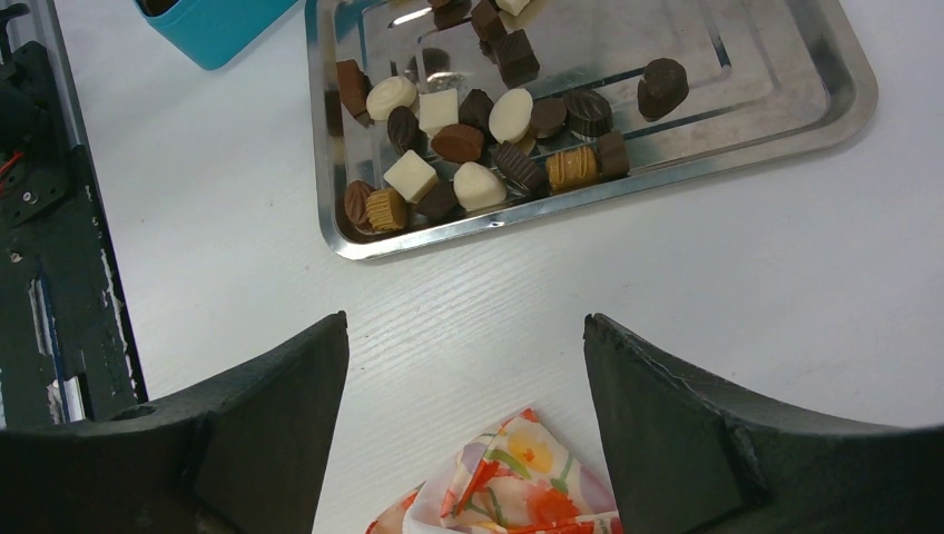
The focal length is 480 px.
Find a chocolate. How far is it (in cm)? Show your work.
Pixel: (588, 106)
Endpoints: (588, 89), (588, 136)
Span in pixels = 136 - 89 = 47 px
True span ≈ 3.0 cm
Distance from the camera = focal length * true span / span in pixels = 480 * 3.0 / 47 = 30.6 cm
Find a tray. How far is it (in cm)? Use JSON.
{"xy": [782, 100], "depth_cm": 28.9}
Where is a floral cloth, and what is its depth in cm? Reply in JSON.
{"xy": [522, 490], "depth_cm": 25.8}
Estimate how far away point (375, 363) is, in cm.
31.2
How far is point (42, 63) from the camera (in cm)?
46.7
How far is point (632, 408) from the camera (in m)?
0.10
